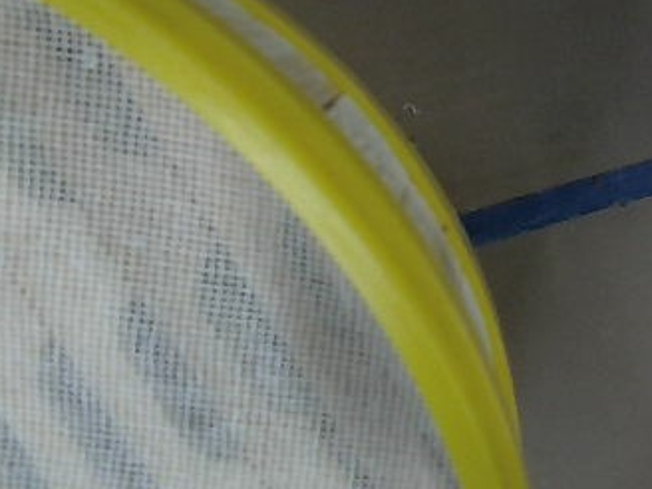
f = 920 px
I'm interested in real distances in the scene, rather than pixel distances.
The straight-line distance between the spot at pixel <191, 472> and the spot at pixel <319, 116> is 9 cm.
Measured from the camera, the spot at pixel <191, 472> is 18 cm away.
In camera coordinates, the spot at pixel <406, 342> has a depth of 13 cm.
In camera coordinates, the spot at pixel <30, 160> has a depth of 16 cm.
